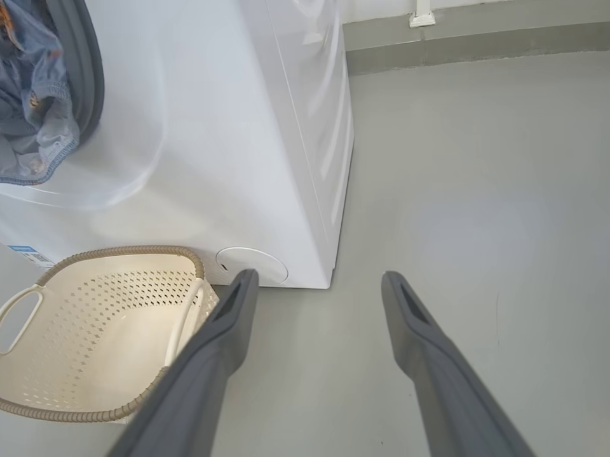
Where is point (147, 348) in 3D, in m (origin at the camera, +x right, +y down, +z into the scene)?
(-0.259, 0.197, 0.510)

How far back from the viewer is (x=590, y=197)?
18.93 inches

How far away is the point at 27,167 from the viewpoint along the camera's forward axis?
314 millimetres

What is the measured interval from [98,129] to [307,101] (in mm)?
224

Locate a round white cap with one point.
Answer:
(251, 261)

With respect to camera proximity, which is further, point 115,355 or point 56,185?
point 115,355

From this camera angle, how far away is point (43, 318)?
0.458 m

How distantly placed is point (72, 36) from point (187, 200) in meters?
0.177

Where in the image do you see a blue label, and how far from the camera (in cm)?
[27, 252], 55.0 cm

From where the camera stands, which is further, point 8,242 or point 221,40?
point 8,242

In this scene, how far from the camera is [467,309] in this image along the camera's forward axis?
42.2 cm

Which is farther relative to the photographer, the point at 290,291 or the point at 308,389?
the point at 290,291

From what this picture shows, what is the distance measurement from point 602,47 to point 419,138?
1.813ft

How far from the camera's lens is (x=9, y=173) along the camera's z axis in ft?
1.023

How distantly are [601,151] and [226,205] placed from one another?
658 mm

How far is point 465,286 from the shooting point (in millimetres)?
442

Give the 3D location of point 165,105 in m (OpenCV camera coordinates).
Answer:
(-0.119, -0.105, 0.263)

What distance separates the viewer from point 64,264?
0.472 meters

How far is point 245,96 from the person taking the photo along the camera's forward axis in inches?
9.58
